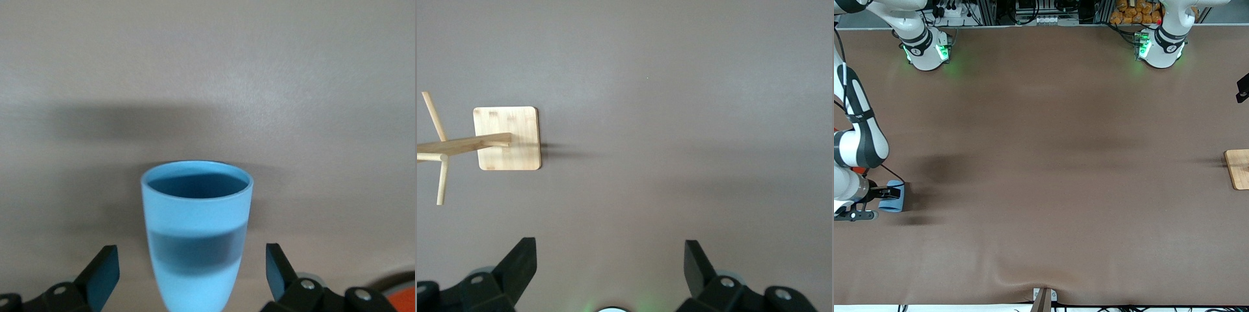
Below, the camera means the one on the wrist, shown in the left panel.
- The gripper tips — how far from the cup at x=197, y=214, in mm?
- 28 mm away.
